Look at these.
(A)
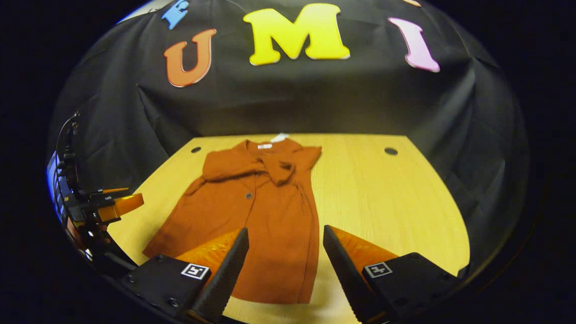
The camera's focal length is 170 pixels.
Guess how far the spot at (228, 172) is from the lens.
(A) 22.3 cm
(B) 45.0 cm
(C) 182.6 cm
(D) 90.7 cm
B
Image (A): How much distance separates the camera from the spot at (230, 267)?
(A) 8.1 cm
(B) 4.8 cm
A
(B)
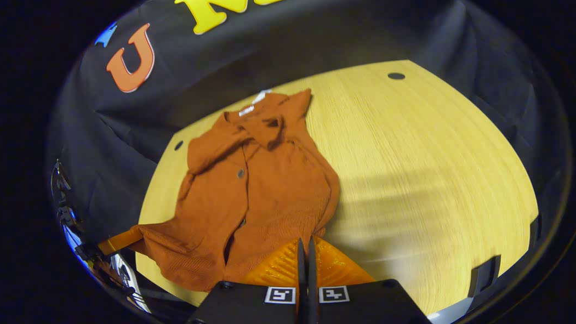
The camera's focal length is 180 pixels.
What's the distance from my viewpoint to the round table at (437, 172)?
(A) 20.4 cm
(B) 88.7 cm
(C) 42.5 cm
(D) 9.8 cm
A
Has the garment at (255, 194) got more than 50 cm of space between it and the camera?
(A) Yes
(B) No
B
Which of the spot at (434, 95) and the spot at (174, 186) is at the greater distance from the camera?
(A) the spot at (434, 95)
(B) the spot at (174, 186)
B
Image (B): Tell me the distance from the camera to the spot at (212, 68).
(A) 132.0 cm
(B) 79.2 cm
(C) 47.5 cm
C
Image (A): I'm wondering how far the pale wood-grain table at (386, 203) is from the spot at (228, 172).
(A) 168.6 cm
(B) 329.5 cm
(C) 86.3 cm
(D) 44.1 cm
D
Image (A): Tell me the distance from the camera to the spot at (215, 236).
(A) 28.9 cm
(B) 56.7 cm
A
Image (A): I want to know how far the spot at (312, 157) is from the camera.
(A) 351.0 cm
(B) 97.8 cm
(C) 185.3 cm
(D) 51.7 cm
D
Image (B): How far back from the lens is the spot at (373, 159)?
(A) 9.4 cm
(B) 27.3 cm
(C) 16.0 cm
B
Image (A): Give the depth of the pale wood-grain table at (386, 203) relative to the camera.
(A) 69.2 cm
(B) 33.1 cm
B
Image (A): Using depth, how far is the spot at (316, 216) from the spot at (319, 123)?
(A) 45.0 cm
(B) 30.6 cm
A
